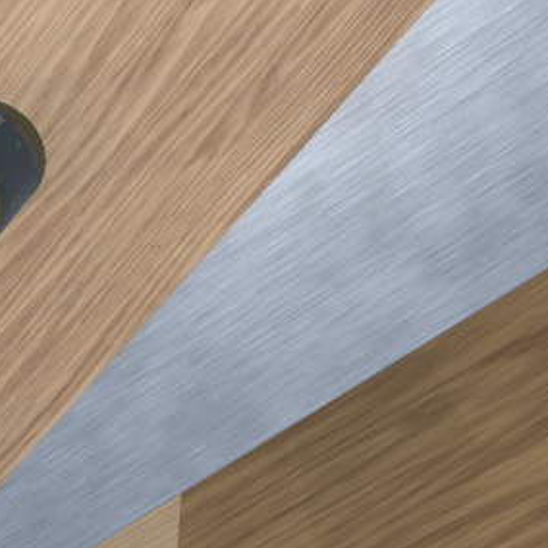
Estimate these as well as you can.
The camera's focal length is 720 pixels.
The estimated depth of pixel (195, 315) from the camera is 0.344 metres.
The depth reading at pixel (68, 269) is 0.328 metres.
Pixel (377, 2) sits 0.292 metres from the camera.
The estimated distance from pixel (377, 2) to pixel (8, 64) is 0.155 metres.
